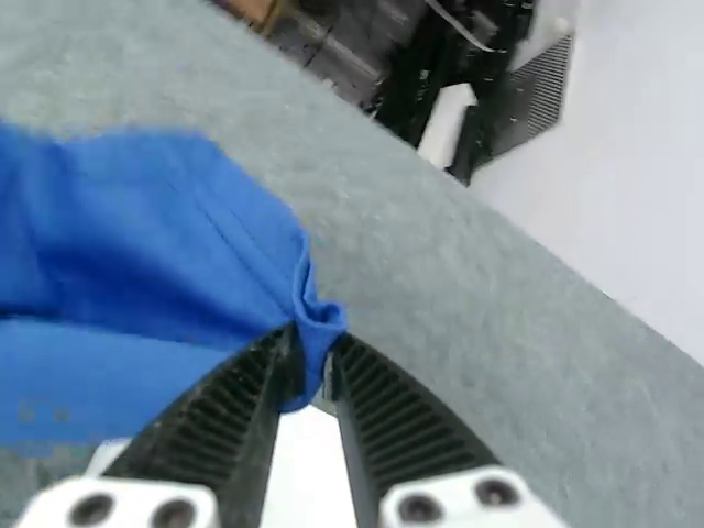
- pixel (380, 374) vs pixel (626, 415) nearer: pixel (380, 374)
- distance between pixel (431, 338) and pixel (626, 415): 0.178 metres
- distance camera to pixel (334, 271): 0.311 metres
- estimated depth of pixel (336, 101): 0.335 metres
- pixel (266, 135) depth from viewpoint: 0.311 metres
